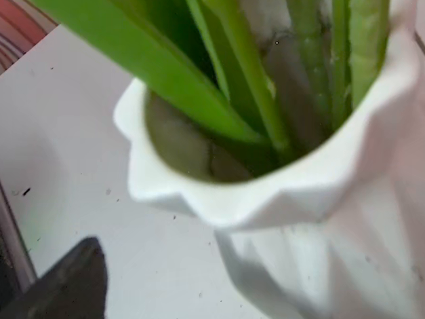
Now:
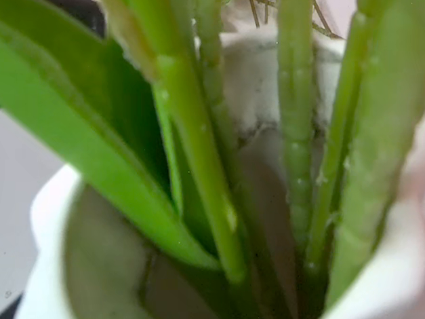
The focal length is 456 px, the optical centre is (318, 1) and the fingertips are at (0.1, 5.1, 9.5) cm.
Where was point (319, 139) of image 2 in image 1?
[326, 32]
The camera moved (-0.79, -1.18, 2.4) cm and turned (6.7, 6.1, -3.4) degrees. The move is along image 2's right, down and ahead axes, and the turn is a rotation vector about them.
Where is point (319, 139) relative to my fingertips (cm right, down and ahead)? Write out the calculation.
Same point in image 1: (326, 32)
Lens distortion: small, but non-square pixels can throw off triangulation
Estimated depth: about 8.9 cm
Right of the camera: about 0.0 cm
Down from the camera: about 2.5 cm
Offset = (right, down, depth) - fingertips = (0.0, 2.5, 8.9) - (0.1, 5.1, 9.5) = (-0.1, -2.6, -0.6) cm
If I closed now, would that point be between the fingertips? no
